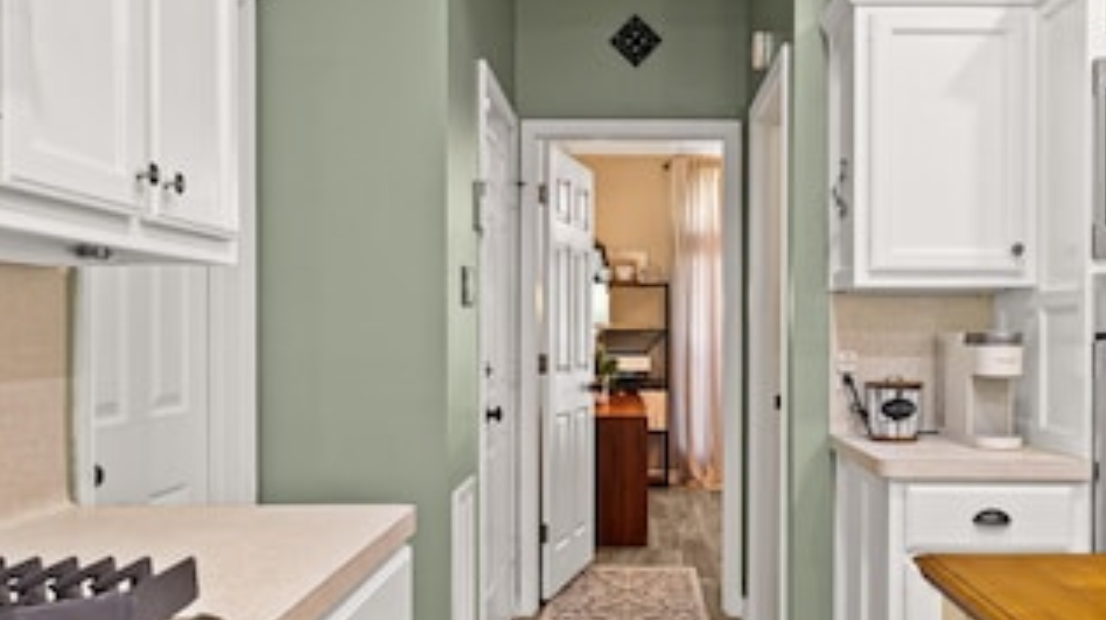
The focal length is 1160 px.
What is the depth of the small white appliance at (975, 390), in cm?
341.6
